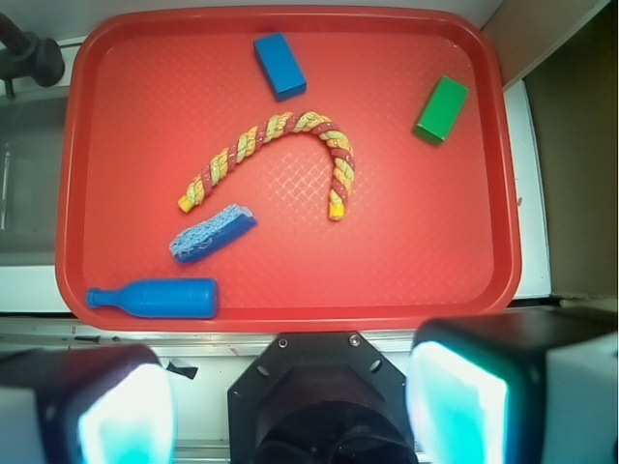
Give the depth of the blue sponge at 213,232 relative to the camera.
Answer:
10.1 inches.
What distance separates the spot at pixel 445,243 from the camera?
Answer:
11.4 inches.
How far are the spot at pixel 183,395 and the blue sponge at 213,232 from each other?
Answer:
5.8 inches.
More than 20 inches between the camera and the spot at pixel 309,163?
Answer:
No.
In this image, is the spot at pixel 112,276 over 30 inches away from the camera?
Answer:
No.
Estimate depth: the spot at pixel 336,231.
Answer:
11.3 inches.
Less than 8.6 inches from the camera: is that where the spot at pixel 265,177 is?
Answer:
No.
